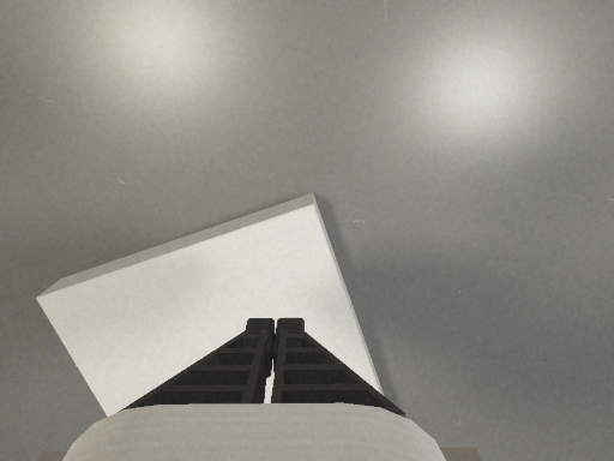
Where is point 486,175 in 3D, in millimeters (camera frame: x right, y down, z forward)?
(101, -31, 241)

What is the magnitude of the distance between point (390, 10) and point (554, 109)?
0.103m

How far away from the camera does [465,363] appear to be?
279 mm

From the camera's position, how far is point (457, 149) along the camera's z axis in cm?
23.7

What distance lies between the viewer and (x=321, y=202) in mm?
246

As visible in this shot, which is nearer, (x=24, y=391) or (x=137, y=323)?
(x=137, y=323)

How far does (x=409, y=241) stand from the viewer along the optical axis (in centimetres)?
25.3

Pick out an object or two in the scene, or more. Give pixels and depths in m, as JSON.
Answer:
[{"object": "box", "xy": [204, 301], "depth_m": 0.236}]

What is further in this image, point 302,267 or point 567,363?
point 567,363

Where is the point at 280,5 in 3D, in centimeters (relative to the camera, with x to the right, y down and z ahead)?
(-1.4, -11.3, 21.5)

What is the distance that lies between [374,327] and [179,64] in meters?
0.191

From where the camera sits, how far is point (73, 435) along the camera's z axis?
11.72 inches

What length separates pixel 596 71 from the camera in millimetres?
224

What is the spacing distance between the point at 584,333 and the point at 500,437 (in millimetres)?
93

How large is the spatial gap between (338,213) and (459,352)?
0.124 meters

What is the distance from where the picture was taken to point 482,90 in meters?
0.227

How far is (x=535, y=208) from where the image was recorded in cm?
24.7
